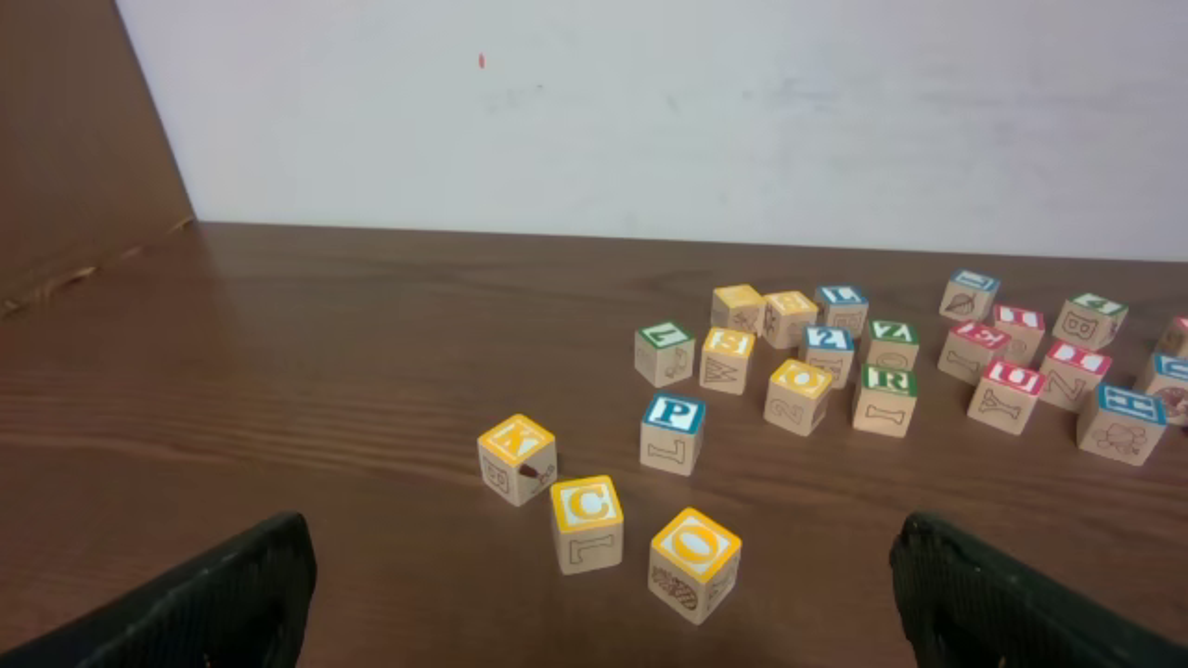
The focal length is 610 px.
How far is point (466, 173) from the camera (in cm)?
61.1
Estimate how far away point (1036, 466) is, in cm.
33.6
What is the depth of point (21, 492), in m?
0.33
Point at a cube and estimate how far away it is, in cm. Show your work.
Location: (695, 557)
Edge pixels: (655, 535), (730, 591)
Apparent span = sqrt((730 - 655)**2 + (591 - 535)**2) = 94 px
True span ~ 4.1 cm
Distance from the camera = focal length * true span / apparent span = 610 * 4.1 / 94 = 26.6 cm
